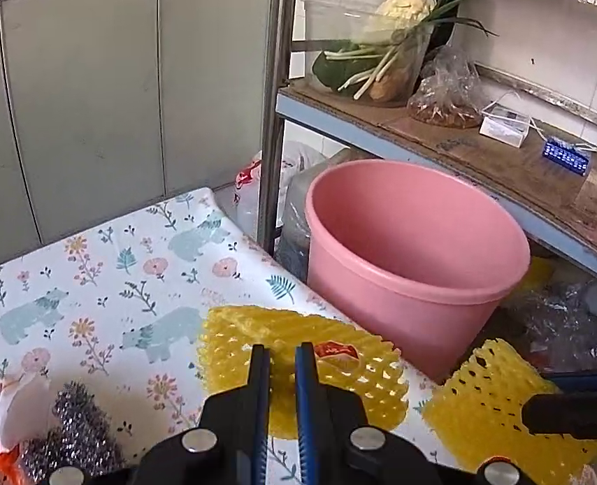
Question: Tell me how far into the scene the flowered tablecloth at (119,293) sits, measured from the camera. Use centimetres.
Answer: 32.4 cm

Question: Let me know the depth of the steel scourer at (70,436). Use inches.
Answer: 7.2 in

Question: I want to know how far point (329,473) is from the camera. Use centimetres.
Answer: 7.1 cm

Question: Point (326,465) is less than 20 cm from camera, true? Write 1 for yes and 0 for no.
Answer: 1

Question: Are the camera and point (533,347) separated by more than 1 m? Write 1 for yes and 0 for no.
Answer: 0

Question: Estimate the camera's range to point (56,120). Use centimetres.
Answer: 86.4 cm

